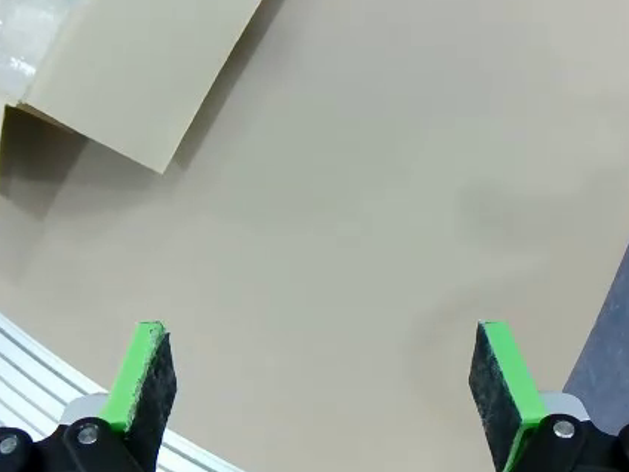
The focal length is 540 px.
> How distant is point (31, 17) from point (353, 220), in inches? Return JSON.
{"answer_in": 14.9}
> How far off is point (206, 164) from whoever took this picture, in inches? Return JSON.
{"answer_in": 17.3}
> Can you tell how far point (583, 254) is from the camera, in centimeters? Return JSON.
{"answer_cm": 40.8}
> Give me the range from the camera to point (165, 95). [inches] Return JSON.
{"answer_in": 15.7}
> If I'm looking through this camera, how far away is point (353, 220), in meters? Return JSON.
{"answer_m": 0.428}
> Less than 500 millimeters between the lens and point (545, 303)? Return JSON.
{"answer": true}
